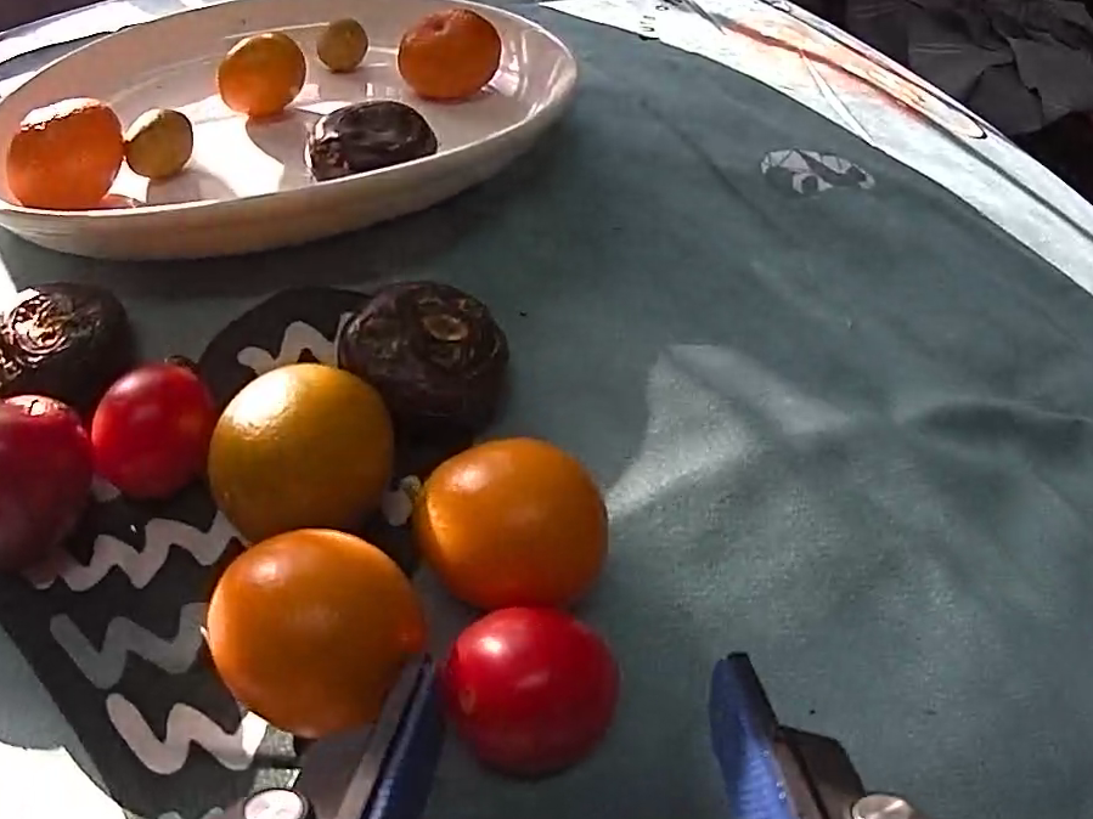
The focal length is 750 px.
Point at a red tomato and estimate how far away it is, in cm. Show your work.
Location: (530, 682)
Edges: (483, 617), (581, 756)
Apparent size = √((581 - 483)² + (756 - 617)²) = 170 px
True size ≈ 2.9 cm
Distance from the camera = focal length · true size / apparent size = 750 · 2.9 / 170 = 12.8 cm
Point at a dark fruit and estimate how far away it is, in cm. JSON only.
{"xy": [11, 457], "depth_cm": 12.5}
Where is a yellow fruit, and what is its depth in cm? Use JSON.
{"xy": [302, 451], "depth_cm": 13.8}
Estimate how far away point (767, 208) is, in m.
0.265
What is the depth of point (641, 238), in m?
0.247
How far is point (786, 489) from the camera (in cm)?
17.7
